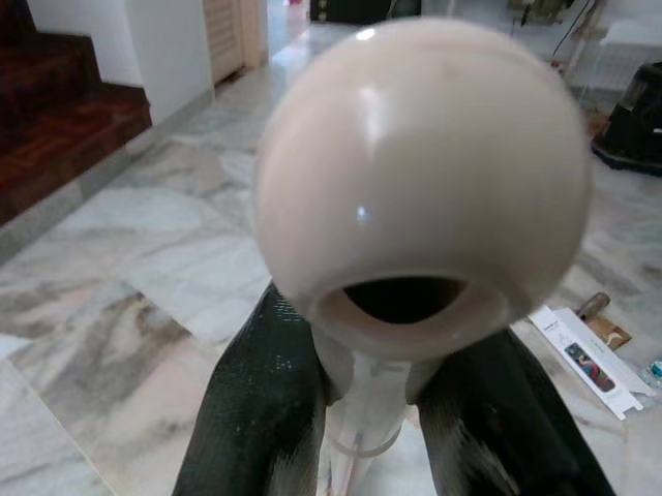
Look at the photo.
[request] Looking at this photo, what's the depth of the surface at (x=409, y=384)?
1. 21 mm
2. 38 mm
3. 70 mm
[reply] 3.
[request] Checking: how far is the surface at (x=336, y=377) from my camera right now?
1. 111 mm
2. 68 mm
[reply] 2.
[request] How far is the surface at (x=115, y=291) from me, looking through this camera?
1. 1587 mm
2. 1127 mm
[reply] 2.
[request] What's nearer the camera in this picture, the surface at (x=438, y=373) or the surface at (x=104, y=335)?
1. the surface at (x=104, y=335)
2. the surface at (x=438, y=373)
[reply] 2.
